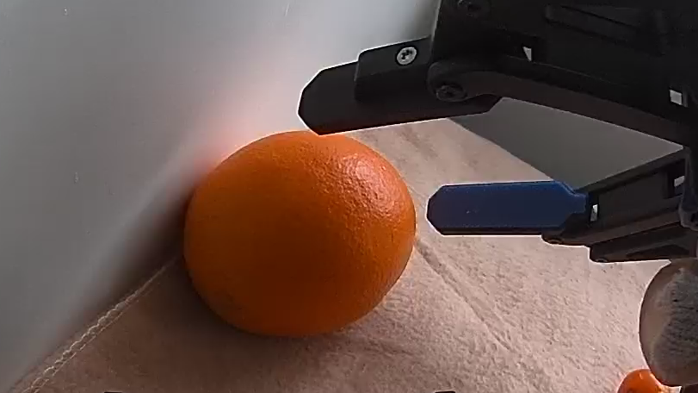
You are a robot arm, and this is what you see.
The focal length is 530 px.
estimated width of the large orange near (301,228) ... 2.5 in
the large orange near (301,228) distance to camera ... 5.2 in
